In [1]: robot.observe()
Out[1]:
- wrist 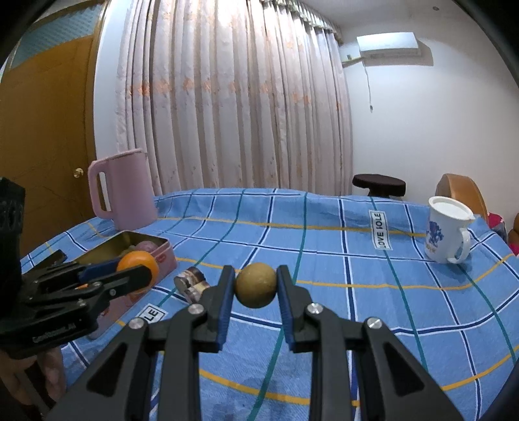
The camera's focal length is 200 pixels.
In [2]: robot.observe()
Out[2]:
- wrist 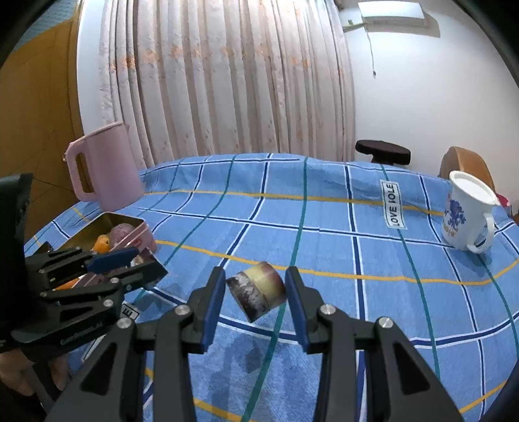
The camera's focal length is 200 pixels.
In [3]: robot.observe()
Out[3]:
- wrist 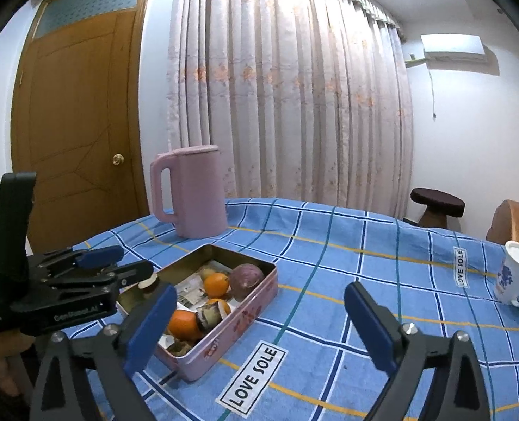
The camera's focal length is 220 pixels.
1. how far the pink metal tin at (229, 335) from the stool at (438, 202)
207 centimeters
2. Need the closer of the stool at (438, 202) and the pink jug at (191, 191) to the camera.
the pink jug
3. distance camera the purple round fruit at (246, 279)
29 centimeters
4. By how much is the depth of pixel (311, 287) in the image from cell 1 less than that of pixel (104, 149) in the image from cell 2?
11 centimeters
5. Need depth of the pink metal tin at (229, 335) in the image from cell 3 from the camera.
21 centimeters
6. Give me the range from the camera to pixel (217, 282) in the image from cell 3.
30 centimeters
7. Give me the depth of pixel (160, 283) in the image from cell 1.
27 centimeters
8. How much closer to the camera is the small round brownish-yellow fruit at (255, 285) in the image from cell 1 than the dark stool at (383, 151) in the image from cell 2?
139 centimeters
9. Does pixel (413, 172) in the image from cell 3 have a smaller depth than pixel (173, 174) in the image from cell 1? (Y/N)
N
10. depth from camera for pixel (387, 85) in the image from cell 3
160 centimeters
